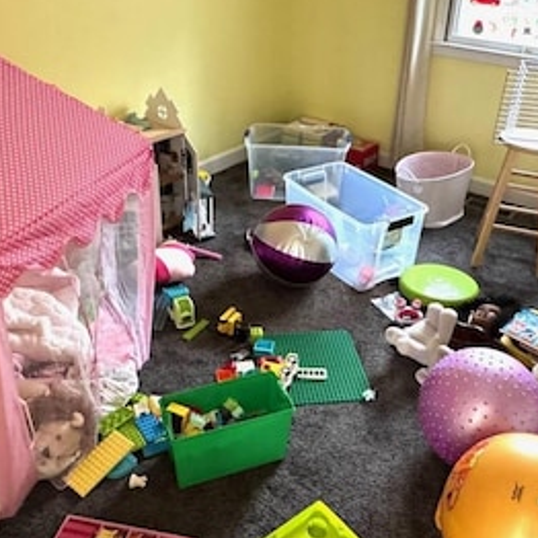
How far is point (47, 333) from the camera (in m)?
1.76
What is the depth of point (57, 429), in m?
1.66
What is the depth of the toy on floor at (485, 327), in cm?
218.4
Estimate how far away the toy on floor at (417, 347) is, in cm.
211.1
